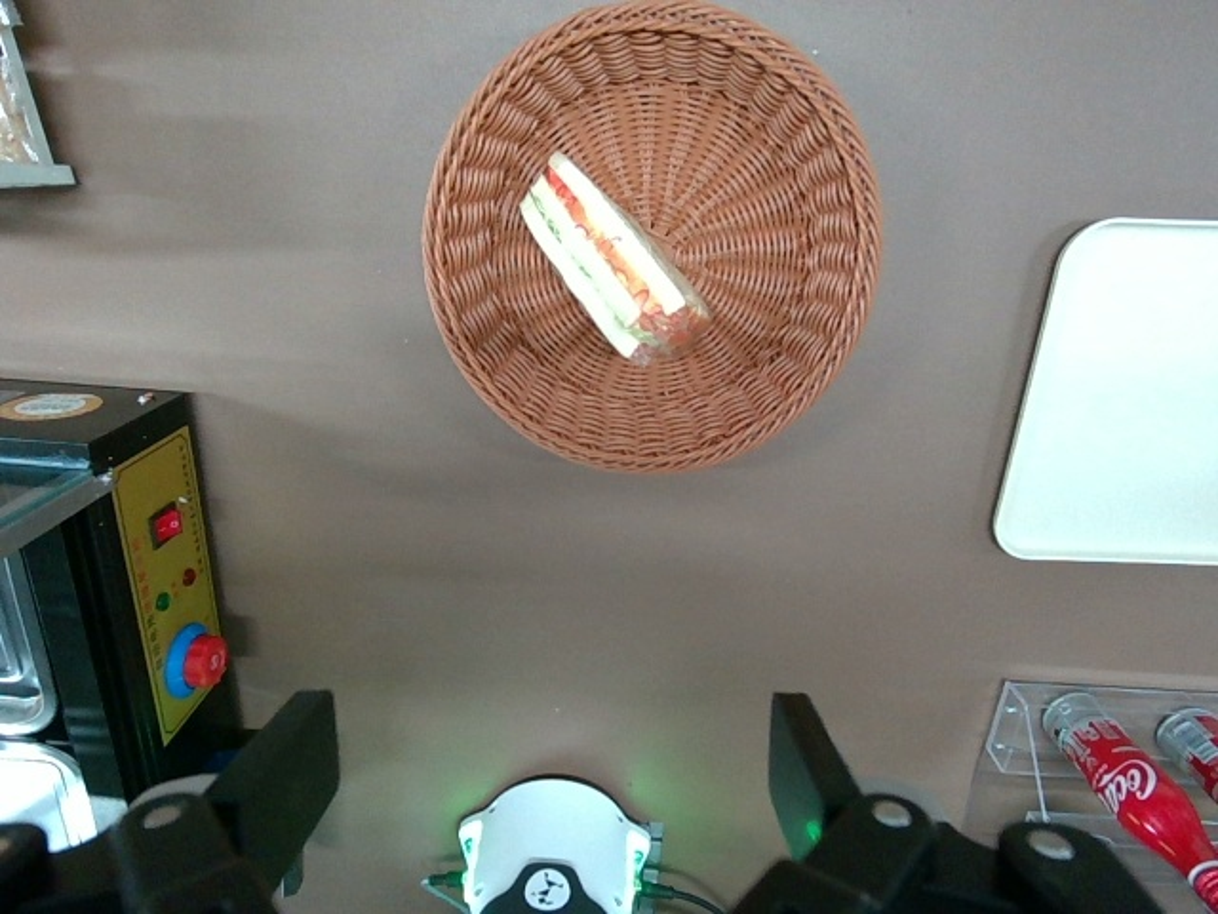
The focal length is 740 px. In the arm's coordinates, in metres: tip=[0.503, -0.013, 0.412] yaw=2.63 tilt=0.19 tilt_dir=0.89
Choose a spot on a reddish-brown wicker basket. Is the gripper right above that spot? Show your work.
Reddish-brown wicker basket: pixel (687, 109)
Going straight down, the gripper lands at: (610, 347)
Offset right in the image ≈ 0.052 m
Offset up in the image ≈ 0.157 m
Image right, in the arm's axes = (cos(yaw), sin(yaw)) = (cos(2.63), sin(2.63)) = (-0.872, 0.490)
Image up, in the arm's axes = (-sin(yaw), cos(yaw)) = (-0.490, -0.872)
Move = offset right × image right + offset up × image up = 0.052 × (-0.872, 0.490) + 0.157 × (-0.490, -0.872) = (-0.122, -0.111) m
Goal = tip + move = (0.503, -0.013) + (-0.122, -0.111) = (0.381, -0.124) m
Length of the move = √((-0.122)² + (-0.111)²) = 0.165 m
Lined up (within 0.02 m)? 0.165 ≥ 0.02, so no
